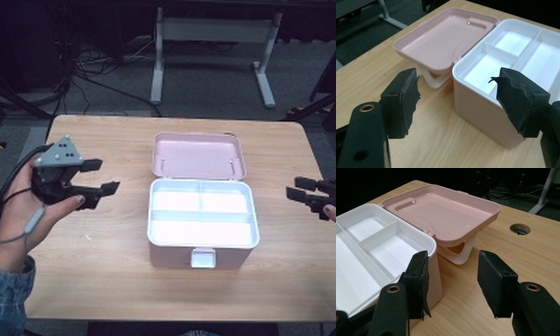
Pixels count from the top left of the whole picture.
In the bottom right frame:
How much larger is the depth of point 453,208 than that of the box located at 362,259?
119 millimetres

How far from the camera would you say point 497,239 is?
390 millimetres

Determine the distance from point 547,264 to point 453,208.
233 millimetres

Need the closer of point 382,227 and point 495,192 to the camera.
point 382,227

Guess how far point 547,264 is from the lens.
327 millimetres

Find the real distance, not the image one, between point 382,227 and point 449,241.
141 millimetres

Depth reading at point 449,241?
236 millimetres

